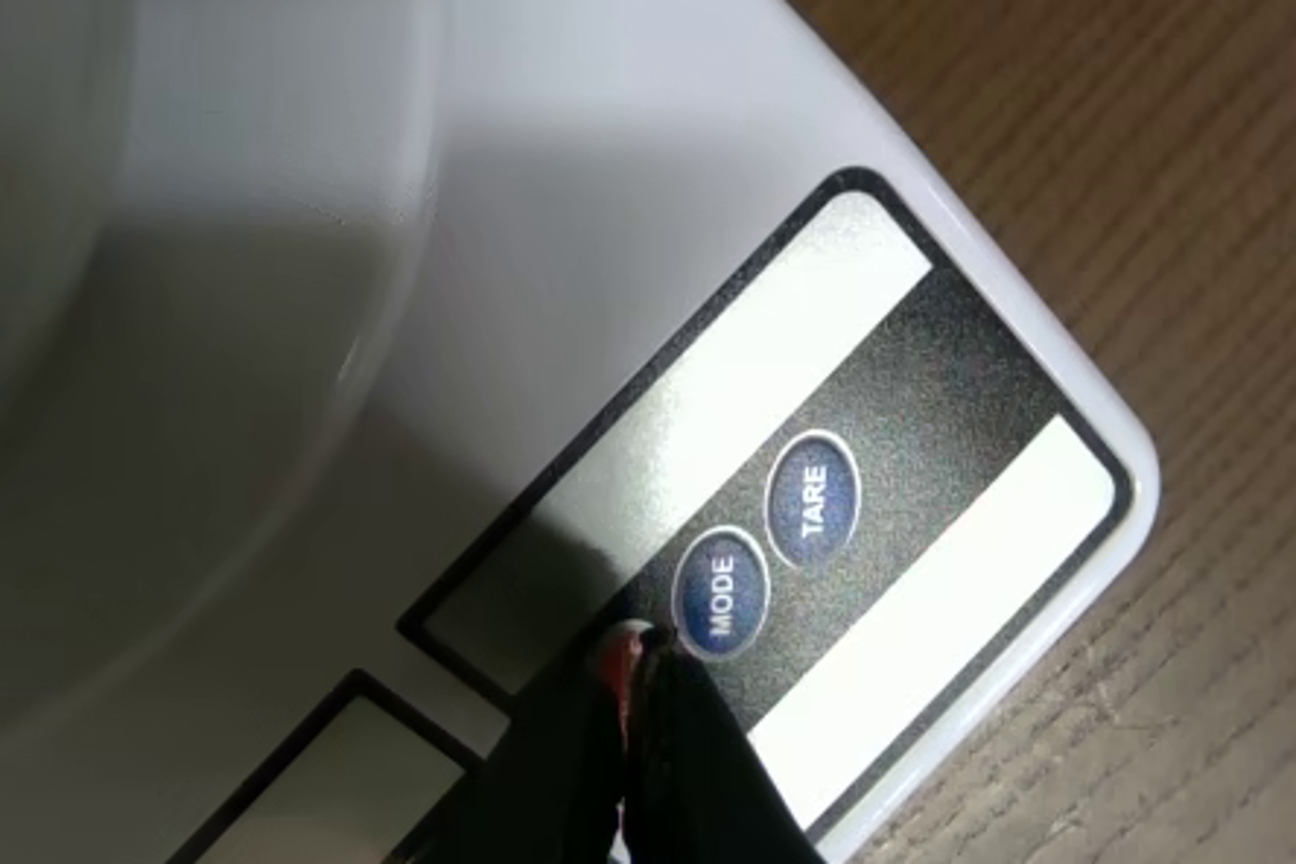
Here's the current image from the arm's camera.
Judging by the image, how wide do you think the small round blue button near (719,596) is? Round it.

1 centimeter.

